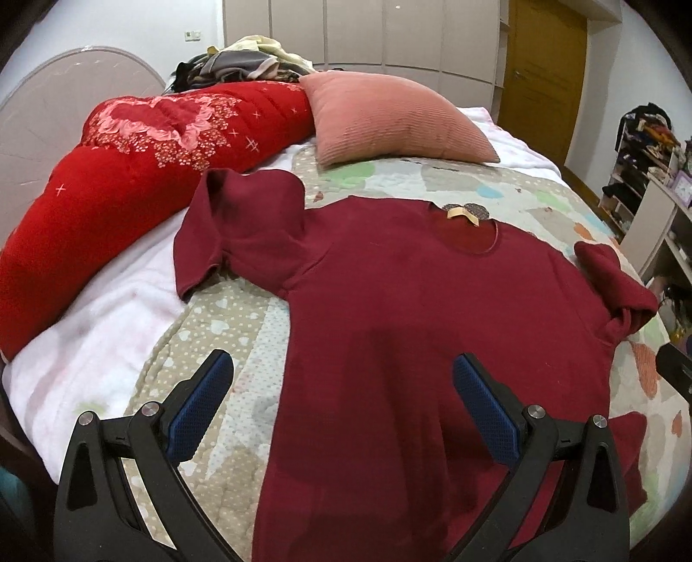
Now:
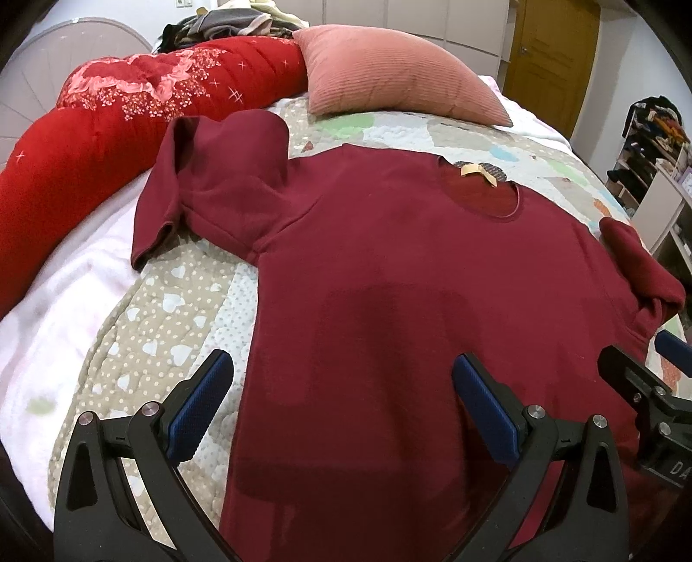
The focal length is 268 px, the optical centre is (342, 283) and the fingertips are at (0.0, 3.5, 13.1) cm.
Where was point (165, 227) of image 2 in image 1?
[210, 268]
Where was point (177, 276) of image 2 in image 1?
[221, 307]
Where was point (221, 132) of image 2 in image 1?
[249, 189]
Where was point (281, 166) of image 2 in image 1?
[300, 219]
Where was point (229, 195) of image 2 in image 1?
[263, 244]
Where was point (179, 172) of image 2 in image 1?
[213, 219]
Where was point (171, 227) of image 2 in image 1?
[216, 268]
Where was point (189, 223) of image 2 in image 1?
[229, 264]
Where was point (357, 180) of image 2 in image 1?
[361, 230]
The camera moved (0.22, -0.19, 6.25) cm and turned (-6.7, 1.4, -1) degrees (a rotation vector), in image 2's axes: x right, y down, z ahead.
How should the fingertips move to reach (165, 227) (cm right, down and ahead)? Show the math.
In image 1: (210, 268)
Lens distortion: too large to triangulate
Depth by eye ≈ 17.0 cm
Right of the camera ≈ -13.6 cm
Down from the camera ≈ -4.3 cm
Offset = (right, down, depth) − fingertips = (-13.6, -4.3, 17.0) − (0.0, 3.5, 13.1) = (-13.6, -7.8, 3.9) cm
Between the fingers? no
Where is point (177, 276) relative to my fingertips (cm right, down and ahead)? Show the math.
In image 1: (221, 307)
Lens distortion: too large to triangulate
Depth by eye ≈ 17.6 cm
Right of the camera ≈ -12.5 cm
Down from the camera ≈ -0.5 cm
Offset = (right, down, depth) − fingertips = (-12.5, -0.5, 17.6) − (0.0, 3.5, 13.1) = (-12.5, -4.0, 4.5) cm
Between the fingers? no
